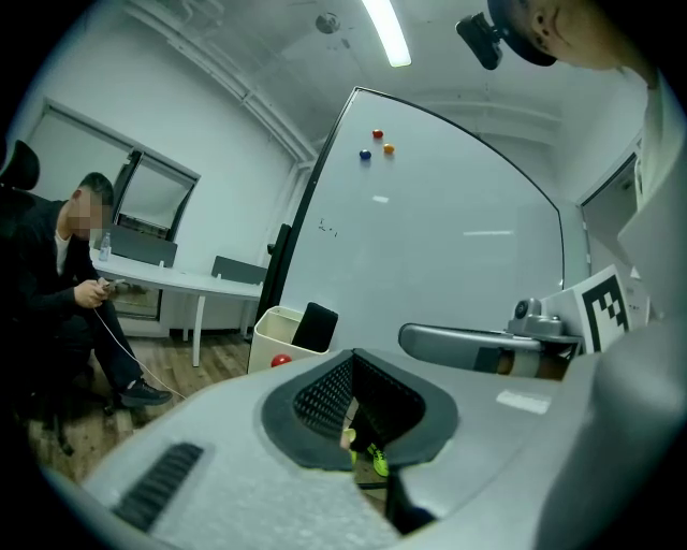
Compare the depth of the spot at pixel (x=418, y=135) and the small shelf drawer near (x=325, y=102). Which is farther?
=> not in the image
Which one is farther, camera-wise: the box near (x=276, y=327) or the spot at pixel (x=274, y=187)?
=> the spot at pixel (x=274, y=187)
